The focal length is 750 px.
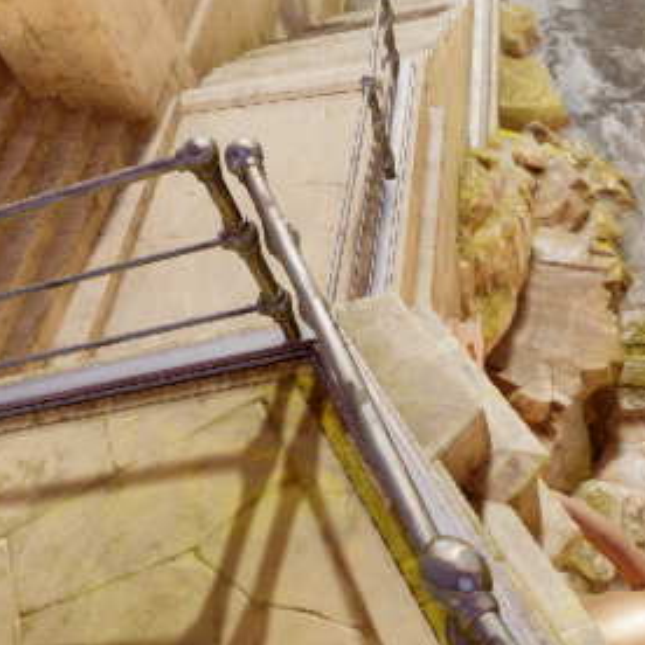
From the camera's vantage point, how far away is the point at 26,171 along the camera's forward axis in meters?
5.90

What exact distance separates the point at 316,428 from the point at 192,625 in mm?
712

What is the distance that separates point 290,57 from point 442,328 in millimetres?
6211

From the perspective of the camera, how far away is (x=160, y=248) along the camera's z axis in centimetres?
593

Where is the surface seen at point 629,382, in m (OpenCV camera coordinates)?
(3.32, 0.59, 9.43)

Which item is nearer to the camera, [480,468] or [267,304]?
[267,304]

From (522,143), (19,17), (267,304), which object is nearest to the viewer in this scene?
(267,304)

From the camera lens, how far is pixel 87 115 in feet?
20.7

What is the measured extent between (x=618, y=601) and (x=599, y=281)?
683 centimetres

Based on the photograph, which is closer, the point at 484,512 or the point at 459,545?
the point at 459,545

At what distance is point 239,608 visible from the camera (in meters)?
2.32

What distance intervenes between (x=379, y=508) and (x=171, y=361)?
3.02 feet

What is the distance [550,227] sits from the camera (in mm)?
10609

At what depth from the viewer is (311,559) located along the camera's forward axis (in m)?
2.35

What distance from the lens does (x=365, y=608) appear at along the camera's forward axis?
2.25 metres

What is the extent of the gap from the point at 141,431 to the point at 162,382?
20 cm

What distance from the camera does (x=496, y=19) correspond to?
12.6 metres

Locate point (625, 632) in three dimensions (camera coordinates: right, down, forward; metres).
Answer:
(1.07, 1.12, 3.23)

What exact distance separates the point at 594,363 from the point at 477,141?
324cm

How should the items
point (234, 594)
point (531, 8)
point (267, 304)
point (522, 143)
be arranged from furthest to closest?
1. point (531, 8)
2. point (522, 143)
3. point (267, 304)
4. point (234, 594)

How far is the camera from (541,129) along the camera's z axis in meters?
11.9

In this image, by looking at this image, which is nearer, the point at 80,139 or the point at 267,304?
the point at 267,304

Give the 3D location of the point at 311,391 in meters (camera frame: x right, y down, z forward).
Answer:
(-0.06, 0.22, 2.65)
